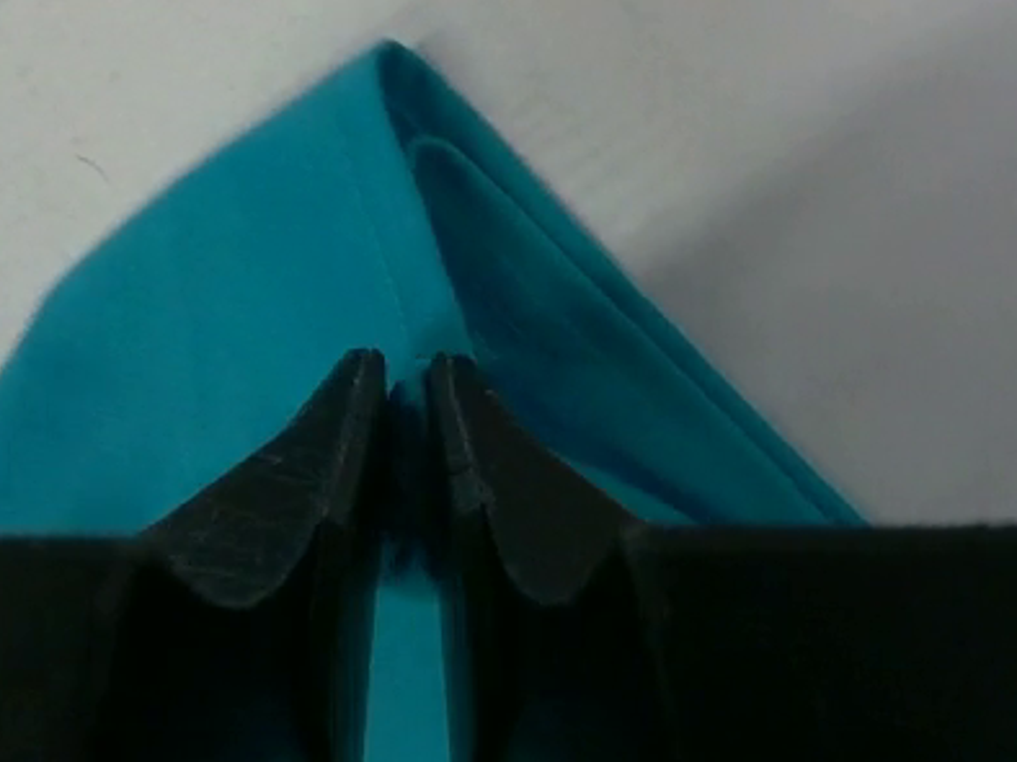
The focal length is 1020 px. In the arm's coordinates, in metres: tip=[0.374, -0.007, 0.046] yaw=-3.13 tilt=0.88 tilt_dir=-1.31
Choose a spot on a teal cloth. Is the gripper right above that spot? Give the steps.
Teal cloth: at (372, 220)
Going straight down, the gripper lands at: (442, 335)
Offset right in the image ~ -0.014 m
Offset up in the image ~ 0.020 m
Image right, in the arm's axes = (cos(yaw), sin(yaw)) = (cos(-3.13), sin(-3.13)) = (-1.000, -0.012)
Image up, in the arm's axes = (-sin(yaw), cos(yaw)) = (0.012, -1.000)
Move = offset right * image right + offset up * image up = -0.014 * (-1.000, -0.012) + 0.020 * (0.012, -1.000) = (0.014, -0.020) m
Target = tip + move = (0.374, -0.007) + (0.014, -0.020) = (0.388, -0.027) m
Distance to move = sqrt(0.014**2 + (-0.020)**2) = 0.024 m
Lined up (within 0.02 m)? 0.024 >= 0.02, so no
